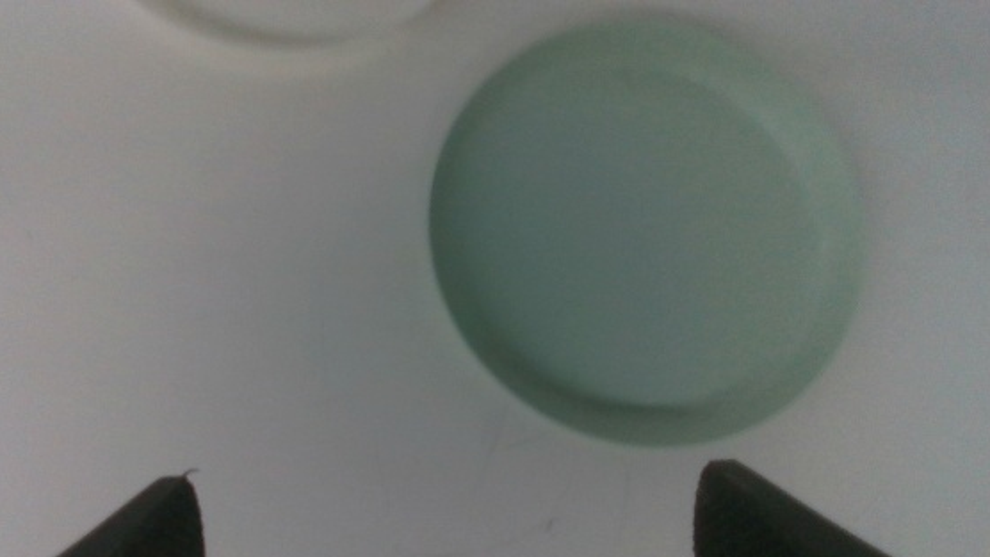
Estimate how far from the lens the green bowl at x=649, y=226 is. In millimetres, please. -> ~351 millimetres
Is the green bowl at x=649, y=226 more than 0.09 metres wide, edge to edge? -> yes
